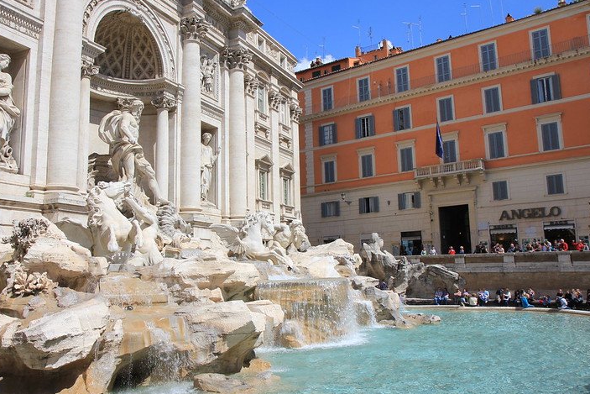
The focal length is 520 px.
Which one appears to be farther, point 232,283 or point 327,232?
point 327,232

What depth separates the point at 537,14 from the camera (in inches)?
1073

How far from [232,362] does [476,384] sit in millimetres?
3474

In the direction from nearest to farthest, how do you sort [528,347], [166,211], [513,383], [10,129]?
1. [513,383]
2. [528,347]
3. [10,129]
4. [166,211]

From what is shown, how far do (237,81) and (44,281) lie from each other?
1581 cm

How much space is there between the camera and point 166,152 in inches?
712

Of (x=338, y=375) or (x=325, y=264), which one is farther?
(x=325, y=264)

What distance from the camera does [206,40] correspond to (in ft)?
67.3

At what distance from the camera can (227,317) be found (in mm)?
7514

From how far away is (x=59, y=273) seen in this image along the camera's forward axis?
7828 millimetres

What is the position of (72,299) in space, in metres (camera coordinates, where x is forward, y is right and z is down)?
(7.29, -3.15, 1.45)

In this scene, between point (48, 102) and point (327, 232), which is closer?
point (48, 102)

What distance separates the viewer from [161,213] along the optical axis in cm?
1583

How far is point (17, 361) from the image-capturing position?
570 cm

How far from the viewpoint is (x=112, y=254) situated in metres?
10.8

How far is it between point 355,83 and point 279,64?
25.5ft

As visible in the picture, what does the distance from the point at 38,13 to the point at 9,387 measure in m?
10.7

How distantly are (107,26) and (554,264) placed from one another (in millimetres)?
18524

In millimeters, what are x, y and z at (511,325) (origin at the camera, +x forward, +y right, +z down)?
(13604, 5605, 3325)

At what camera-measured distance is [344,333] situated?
11718 millimetres

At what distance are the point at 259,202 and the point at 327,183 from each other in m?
10.6

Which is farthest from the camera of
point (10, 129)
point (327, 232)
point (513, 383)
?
point (327, 232)

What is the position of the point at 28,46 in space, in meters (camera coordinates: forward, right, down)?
(12.86, -6.68, -3.77)
